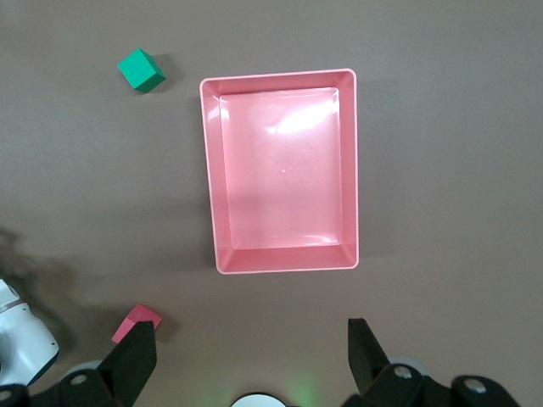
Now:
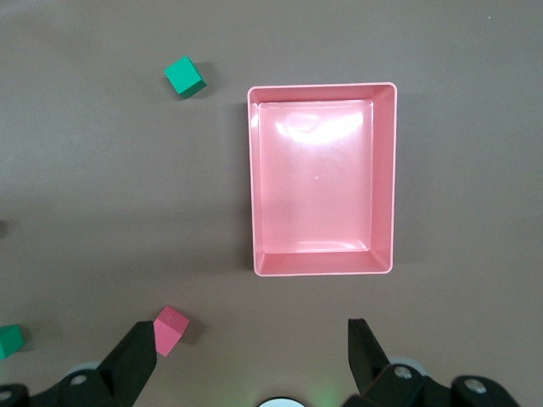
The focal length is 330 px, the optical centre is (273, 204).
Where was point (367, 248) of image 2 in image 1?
[339, 241]
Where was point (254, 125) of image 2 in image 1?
[211, 118]
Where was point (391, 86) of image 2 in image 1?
[350, 73]
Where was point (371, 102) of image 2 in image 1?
[336, 89]
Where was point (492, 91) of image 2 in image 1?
[464, 75]
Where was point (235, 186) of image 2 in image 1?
[200, 181]
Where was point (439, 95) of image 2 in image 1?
[409, 80]
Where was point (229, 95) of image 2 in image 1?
[189, 88]
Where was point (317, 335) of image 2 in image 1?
[291, 331]
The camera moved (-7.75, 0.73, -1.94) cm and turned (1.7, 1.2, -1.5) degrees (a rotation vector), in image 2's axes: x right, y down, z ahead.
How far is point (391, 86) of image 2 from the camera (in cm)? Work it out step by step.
In image 1: (350, 73)
Lens distortion: small
With the camera's turn undone = (350, 73) rotated by (-1.7, -1.2, 1.5) degrees = (345, 87)
Parallax in x = 345 - 391 = -46 px
Pixels from centre = 345 - 273 = 72 px
Depth = (focal length * move right - pixels from centre * move ahead) / parallax = (330 * (-7.75) - 72 * (-1.94)) / (-46) = (-2557.5 - (-139.68)) / (-46) = -2417.82 / (-46) = 52.6 cm
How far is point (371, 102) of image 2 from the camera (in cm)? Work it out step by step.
In image 1: (336, 89)
Lens distortion: small
With the camera's turn undone = (336, 89) rotated by (-1.7, -1.2, 1.5) degrees = (331, 102)
Parallax in x = 331 - 371 = -40 px
Pixels from centre = 331 - 273 = 58 px
Depth = (focal length * move right - pixels from centre * move ahead) / parallax = (330 * (-7.75) - 58 * (-1.94)) / (-40) = (-2557.5 - (-112.52)) / (-40) = -2444.98 / (-40) = 61.1 cm
